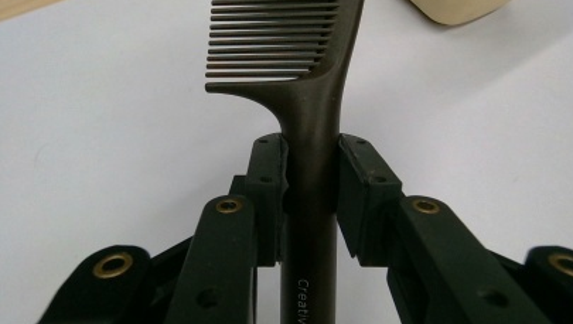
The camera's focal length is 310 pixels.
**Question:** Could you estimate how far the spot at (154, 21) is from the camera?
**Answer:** Somewhere near 23.2 cm.

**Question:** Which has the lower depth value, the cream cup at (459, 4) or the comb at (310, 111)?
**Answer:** The comb is closer.

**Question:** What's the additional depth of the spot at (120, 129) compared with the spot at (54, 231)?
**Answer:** About 2.7 cm further away.

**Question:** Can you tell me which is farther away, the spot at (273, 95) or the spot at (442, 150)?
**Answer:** The spot at (442, 150) lies farther out.

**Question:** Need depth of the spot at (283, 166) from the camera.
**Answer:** Roughly 8.8 cm.

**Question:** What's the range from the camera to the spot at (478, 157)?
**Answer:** 18.6 cm or so.

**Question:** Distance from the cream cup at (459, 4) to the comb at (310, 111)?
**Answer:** That's roughly 18.4 cm.

